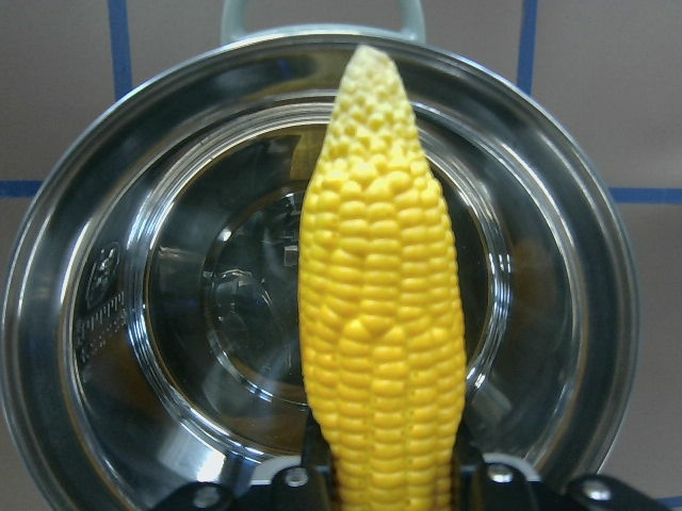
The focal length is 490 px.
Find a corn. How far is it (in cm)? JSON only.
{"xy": [379, 306], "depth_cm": 11.5}
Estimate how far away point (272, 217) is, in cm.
27.7
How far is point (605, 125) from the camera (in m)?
0.311
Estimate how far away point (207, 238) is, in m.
0.270
